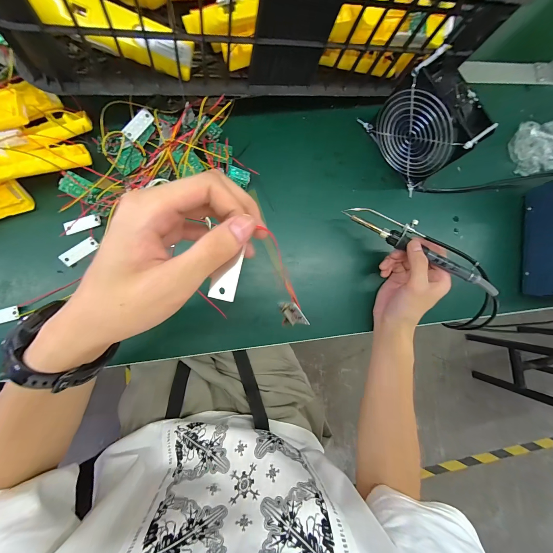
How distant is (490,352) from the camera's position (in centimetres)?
110.1

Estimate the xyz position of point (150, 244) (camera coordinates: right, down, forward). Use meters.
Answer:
(-0.071, -0.018, 0.141)

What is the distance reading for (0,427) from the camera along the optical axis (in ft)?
0.628

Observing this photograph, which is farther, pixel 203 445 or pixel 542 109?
pixel 542 109

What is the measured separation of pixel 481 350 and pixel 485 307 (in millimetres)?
1066

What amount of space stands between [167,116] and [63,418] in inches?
14.76

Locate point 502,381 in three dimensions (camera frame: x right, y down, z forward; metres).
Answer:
(0.983, 0.456, 1.093)

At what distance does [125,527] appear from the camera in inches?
10.20

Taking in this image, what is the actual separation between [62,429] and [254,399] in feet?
0.848

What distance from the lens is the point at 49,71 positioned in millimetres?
266

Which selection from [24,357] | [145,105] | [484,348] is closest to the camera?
[24,357]

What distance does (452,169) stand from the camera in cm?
42.0

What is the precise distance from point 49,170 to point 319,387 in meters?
1.108

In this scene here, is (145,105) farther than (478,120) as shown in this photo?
Yes

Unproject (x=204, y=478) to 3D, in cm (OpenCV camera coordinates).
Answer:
(-9.2, 26.0, 32.3)

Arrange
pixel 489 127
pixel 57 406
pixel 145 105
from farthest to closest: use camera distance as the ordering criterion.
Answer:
pixel 145 105 → pixel 489 127 → pixel 57 406

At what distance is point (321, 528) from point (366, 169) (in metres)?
0.452

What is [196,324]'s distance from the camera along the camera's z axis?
0.333 metres

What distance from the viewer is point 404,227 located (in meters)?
0.324

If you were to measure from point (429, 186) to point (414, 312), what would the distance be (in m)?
0.224

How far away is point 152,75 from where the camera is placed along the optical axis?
0.968ft

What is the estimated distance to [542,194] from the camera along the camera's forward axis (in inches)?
15.78

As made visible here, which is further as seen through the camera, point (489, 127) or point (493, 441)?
point (493, 441)
